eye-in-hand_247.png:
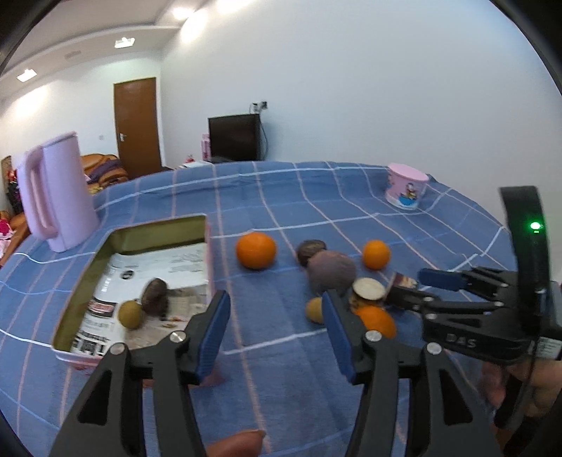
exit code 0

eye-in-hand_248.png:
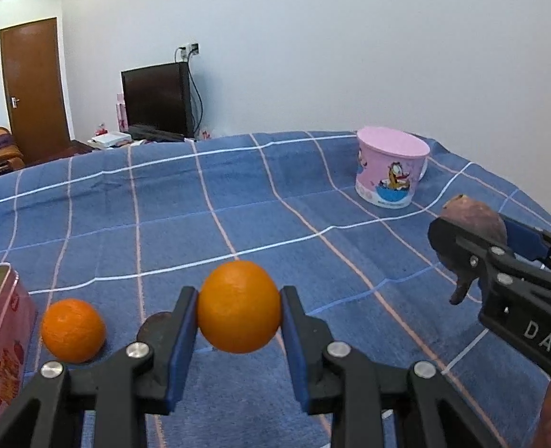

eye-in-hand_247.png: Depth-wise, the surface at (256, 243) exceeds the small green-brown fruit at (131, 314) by 8.4 cm.
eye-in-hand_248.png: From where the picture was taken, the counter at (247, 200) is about 35.8 cm away.
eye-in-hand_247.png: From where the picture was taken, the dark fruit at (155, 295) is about 16.6 cm away.
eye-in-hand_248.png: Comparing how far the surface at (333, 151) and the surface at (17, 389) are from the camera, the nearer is the surface at (17, 389).
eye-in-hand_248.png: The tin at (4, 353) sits 11.2 cm from the camera.
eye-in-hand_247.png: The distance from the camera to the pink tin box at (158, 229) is 25.7 cm.
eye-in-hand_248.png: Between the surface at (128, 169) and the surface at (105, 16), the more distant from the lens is the surface at (105, 16).
